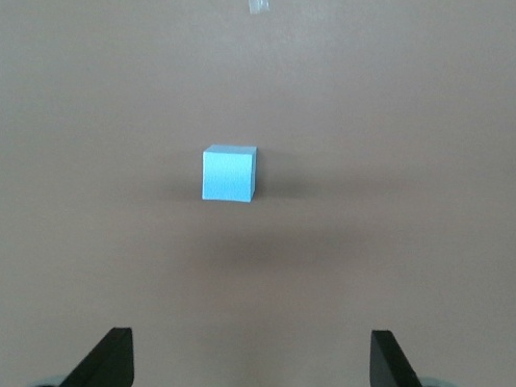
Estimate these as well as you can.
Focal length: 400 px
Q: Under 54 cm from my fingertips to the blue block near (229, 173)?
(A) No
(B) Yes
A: (B)
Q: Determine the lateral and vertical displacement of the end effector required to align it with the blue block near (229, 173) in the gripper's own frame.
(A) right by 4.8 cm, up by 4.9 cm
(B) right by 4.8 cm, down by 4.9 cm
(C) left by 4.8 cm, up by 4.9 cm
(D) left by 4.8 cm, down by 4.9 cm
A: (C)
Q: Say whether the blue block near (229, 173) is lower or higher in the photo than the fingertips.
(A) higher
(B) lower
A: (A)
